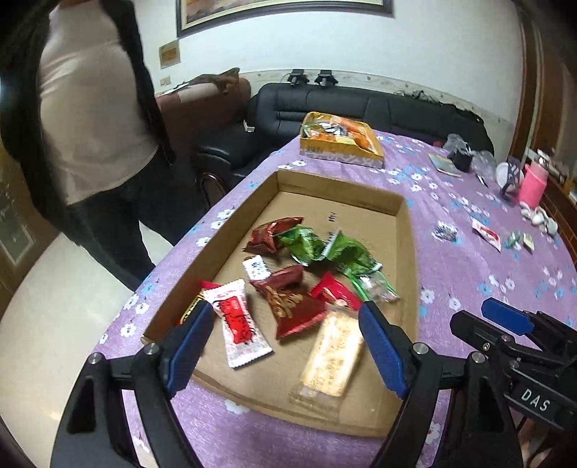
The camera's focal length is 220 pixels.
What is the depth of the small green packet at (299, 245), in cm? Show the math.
Real span ≈ 3.2 cm
Edge pixels: (291, 253), (314, 232)
Span in pixels = √((314 - 291)² + (253 - 232)²) = 31 px
Depth = focal length × real span / span in pixels = 220 × 3.2 / 31 = 22.7 cm
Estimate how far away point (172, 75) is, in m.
1.566
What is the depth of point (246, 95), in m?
1.441
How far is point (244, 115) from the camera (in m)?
1.505
